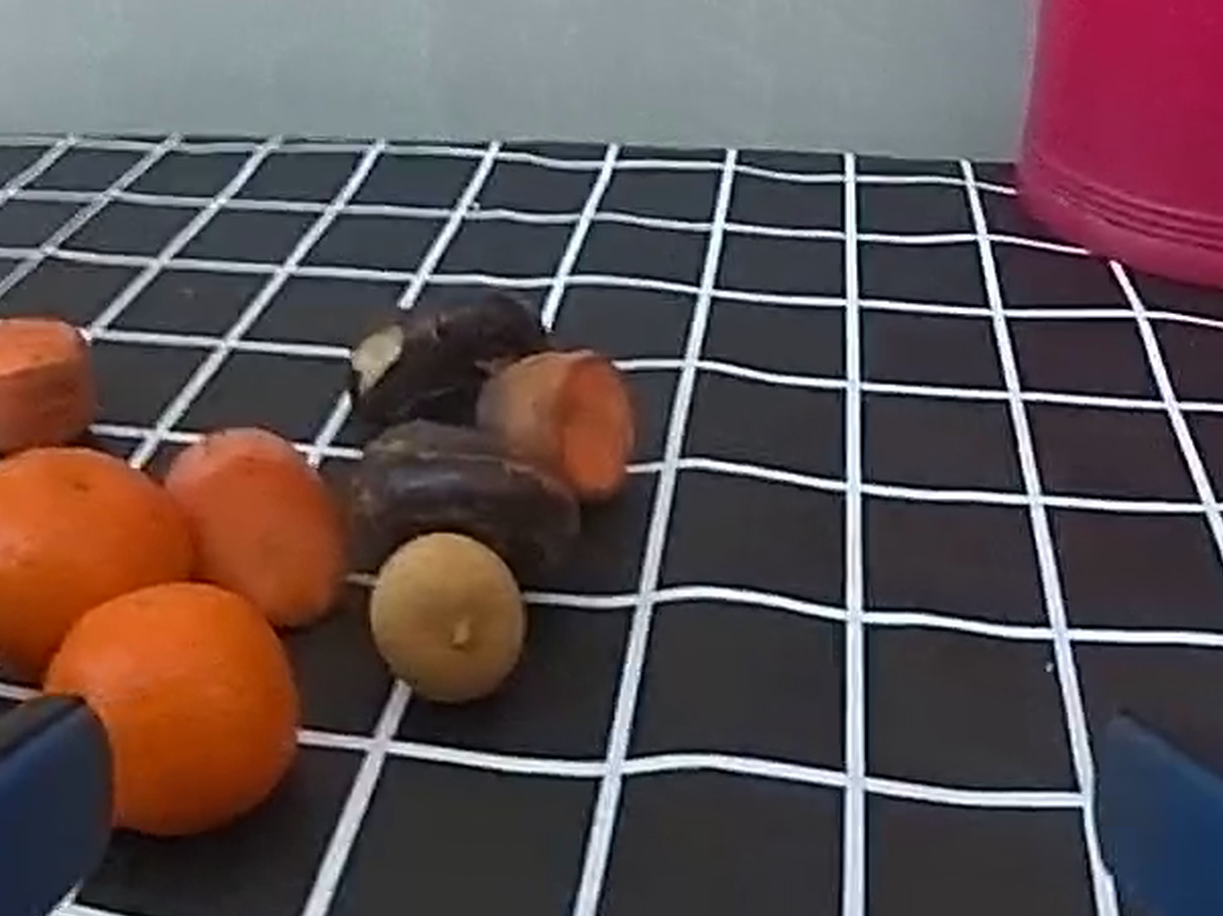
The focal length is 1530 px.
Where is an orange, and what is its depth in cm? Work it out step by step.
Pixel: (188, 682)
Opposite edges: (130, 595), (239, 816)
Size in the image = √((239 − 130)² + (816 − 595)²) = 246 px
Actual size ≈ 3.7 cm
Depth = focal length × actual size / size in the image = 1530 × 3.7 / 246 = 23.0 cm
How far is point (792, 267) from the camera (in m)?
0.421
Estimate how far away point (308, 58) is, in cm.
54.6
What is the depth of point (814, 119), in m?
0.531
